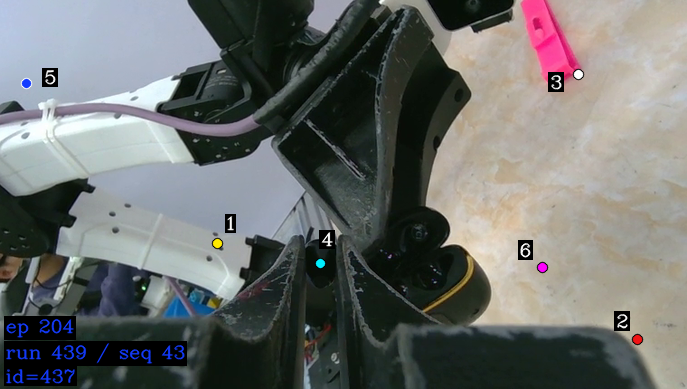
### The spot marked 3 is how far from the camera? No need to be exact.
38 centimetres

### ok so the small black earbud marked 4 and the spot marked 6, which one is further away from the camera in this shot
the spot marked 6

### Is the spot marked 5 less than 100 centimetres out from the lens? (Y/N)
Y

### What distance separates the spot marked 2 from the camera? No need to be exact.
26 centimetres

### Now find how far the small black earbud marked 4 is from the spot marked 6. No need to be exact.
26 centimetres

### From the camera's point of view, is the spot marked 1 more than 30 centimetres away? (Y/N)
Y

